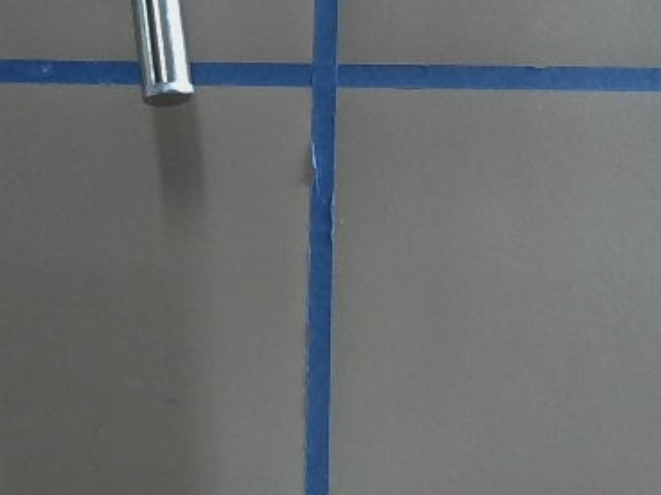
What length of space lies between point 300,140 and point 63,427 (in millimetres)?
157

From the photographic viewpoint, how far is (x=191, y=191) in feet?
1.137

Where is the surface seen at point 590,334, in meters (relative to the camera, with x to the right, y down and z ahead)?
(0.108, 0.036, 0.357)

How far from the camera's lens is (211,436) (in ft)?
1.152

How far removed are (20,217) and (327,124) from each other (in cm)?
13.6

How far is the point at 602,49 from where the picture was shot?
353mm

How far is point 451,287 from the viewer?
353mm

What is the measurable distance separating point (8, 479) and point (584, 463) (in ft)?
0.790

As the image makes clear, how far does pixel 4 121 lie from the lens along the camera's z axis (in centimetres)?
34.1

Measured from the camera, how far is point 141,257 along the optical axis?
0.346m

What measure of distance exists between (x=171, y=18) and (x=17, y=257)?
0.127 metres

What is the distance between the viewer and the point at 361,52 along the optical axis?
348mm

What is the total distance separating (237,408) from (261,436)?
0.61 inches

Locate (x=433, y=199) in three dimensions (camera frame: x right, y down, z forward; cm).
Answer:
(4.3, -2.0, 35.2)

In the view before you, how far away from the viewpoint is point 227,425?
13.83 inches

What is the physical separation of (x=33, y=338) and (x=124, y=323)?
0.129ft

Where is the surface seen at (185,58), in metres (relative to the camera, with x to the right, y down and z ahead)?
(-0.052, -0.068, 0.292)

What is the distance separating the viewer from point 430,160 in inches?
13.81
